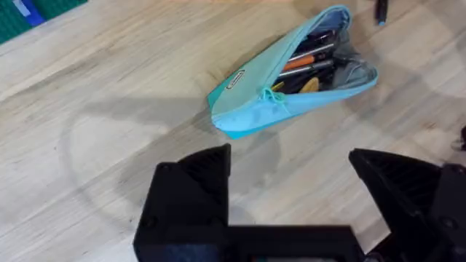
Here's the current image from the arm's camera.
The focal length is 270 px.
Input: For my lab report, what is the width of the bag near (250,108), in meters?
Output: ~0.096 m
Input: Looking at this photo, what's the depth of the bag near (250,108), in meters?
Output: ~0.312 m
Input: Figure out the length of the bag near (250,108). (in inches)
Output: ~8.9 in
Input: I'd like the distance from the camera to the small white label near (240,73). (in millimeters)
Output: ~355 mm
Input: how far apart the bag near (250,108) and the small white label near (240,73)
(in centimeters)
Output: ~6.7 cm
